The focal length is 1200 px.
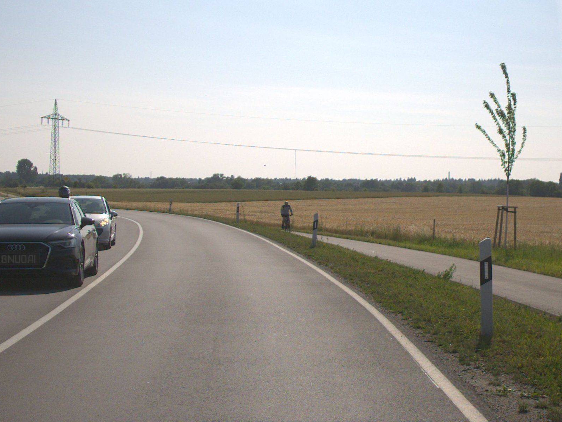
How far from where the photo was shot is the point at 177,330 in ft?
43.8

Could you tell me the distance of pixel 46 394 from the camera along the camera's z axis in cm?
901

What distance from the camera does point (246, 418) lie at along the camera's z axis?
8139 mm

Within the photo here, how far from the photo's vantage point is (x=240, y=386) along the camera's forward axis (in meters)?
9.45

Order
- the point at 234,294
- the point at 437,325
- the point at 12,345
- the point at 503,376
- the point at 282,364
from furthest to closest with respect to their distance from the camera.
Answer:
1. the point at 234,294
2. the point at 437,325
3. the point at 12,345
4. the point at 282,364
5. the point at 503,376

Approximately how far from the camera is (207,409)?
333 inches

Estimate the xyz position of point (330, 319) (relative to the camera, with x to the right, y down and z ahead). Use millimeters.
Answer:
(597, 1299, 14542)

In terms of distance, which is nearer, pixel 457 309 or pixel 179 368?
pixel 179 368

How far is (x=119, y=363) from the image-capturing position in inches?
416

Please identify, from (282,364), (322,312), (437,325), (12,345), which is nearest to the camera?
(282,364)

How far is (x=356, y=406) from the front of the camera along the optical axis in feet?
28.4

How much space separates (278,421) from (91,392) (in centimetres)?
180

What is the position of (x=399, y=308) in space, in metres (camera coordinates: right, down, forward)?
(1.57, 1.27, 15.85)

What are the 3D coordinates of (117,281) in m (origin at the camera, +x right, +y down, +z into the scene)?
(-2.74, 1.17, 20.12)

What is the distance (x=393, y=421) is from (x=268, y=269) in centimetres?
1565

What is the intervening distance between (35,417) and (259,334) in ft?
16.0

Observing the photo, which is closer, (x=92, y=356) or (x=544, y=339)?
(x=92, y=356)

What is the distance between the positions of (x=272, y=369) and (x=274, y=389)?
108cm

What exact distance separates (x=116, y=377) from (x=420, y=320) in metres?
5.17

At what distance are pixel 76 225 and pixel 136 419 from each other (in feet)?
38.2

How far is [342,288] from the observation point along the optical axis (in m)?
18.9

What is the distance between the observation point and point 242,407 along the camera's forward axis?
8452 mm

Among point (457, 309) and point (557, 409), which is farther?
point (457, 309)
